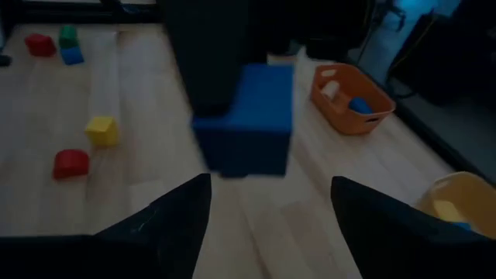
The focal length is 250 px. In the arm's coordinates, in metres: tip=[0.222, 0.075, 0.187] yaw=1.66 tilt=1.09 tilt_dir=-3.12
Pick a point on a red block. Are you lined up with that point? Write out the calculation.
Red block: at (71, 163)
Where the gripper would land if lowered straight down: (274, 183)
Error right in the image ~ -0.217 m
Error up in the image ~ 0.132 m
Image right, in the arm's axes = (cos(yaw), sin(yaw)) = (cos(1.66), sin(1.66)) = (-0.089, 0.996)
Image up, in the arm's axes = (-sin(yaw), cos(yaw)) = (-0.996, -0.089)
Move = error right * image right + error up * image up = -0.217 * (-0.089, 0.996) + 0.132 * (-0.996, -0.089) = (-0.112, -0.228) m
Goal = tip + move = (0.222, 0.075) + (-0.112, -0.228) = (0.110, -0.153) m
Distance to move = sqrt((-0.112)**2 + (-0.228)**2) = 0.254 m
Lined up (within 0.02 m)? 0.254 >= 0.02, so no
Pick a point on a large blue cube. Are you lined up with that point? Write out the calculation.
Large blue cube: at (243, 136)
Where the gripper would land if lowered straight down: (274, 183)
Error right in the image ~ -0.017 m
Error up in the image ~ -0.009 m (measured parallel to the ground, though from here the point appears above the landing spot)
Image right, in the arm's axes = (cos(yaw), sin(yaw)) = (cos(1.66), sin(1.66)) = (-0.089, 0.996)
Image up, in the arm's axes = (-sin(yaw), cos(yaw)) = (-0.996, -0.089)
Move = error right * image right + error up * image up = -0.017 * (-0.089, 0.996) + (-0.009) * (-0.996, -0.089) = (0.010, -0.016) m
Goal = tip + move = (0.222, 0.075) + (0.010, -0.016) = (0.232, 0.059) m
Distance to move = sqrt(0.010**2 + (-0.016)**2) = 0.019 m
Lined up (within 0.02 m)? 0.019 < 0.02, so yes
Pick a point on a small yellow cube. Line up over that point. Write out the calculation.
Small yellow cube: at (102, 131)
Where the gripper would land if lowered straight down: (274, 183)
Error right in the image ~ -0.195 m
Error up in the image ~ 0.182 m
Image right, in the arm's axes = (cos(yaw), sin(yaw)) = (cos(1.66), sin(1.66)) = (-0.089, 0.996)
Image up, in the arm's axes = (-sin(yaw), cos(yaw)) = (-0.996, -0.089)
Move = error right * image right + error up * image up = -0.195 * (-0.089, 0.996) + 0.182 * (-0.996, -0.089) = (-0.164, -0.210) m
Goal = tip + move = (0.222, 0.075) + (-0.164, -0.210) = (0.058, -0.135) m
Distance to move = sqrt((-0.164)**2 + (-0.210)**2) = 0.266 m
Lined up before the move (within 0.02 m)? 0.266 >= 0.02, so no
